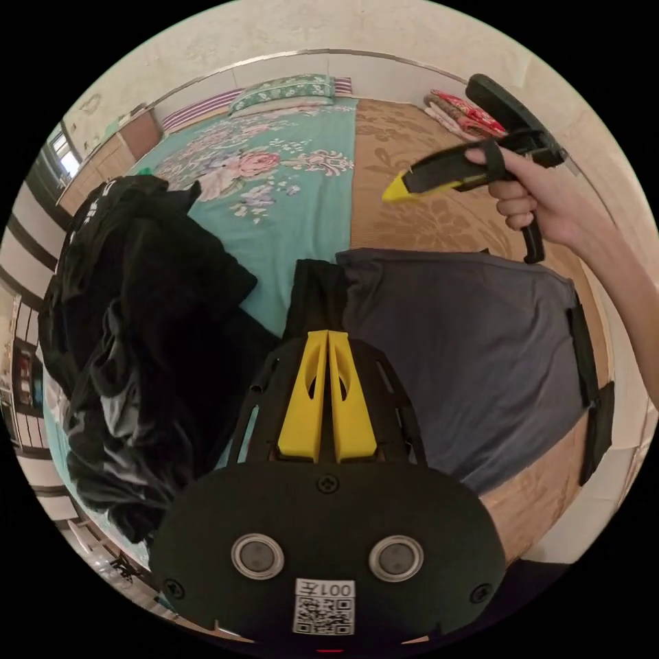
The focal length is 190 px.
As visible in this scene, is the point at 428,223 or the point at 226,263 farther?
the point at 428,223

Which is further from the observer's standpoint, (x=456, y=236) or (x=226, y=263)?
(x=456, y=236)

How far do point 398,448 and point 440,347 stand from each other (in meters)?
0.183

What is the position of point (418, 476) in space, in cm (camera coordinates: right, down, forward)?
(2.7, 4.3, 4.7)

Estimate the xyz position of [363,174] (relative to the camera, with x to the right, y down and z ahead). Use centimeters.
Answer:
(6.3, -31.7, 30.2)

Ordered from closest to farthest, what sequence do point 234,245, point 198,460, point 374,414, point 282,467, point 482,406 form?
1. point 282,467
2. point 374,414
3. point 198,460
4. point 482,406
5. point 234,245

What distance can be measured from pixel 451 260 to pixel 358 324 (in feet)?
0.597

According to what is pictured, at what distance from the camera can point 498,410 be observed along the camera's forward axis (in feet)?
0.612

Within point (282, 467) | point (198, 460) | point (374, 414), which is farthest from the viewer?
point (198, 460)

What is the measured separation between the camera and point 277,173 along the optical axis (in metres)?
0.289

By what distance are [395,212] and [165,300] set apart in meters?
0.333

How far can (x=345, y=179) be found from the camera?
29.1 centimetres

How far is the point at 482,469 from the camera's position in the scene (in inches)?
6.48

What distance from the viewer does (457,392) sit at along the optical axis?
196 mm

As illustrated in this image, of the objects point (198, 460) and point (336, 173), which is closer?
point (198, 460)

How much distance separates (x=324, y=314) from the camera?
0.204 m

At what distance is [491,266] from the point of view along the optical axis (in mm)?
252

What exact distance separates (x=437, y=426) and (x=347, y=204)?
33.8 cm

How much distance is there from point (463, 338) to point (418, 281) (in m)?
0.093

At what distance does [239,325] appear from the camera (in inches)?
7.73

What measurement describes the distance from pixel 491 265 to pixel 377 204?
8.80 inches

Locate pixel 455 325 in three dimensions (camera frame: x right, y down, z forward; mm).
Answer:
(157, -13, 217)

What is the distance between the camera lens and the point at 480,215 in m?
0.291
